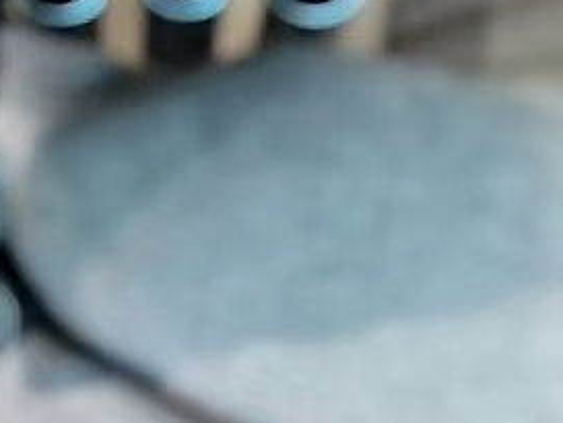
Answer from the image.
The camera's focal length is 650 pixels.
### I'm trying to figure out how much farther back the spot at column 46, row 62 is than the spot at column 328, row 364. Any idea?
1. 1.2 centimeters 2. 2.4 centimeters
2

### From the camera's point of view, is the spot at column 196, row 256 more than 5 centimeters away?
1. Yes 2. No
1

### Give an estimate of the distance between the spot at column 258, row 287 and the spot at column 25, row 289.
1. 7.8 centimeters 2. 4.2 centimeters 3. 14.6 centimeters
2

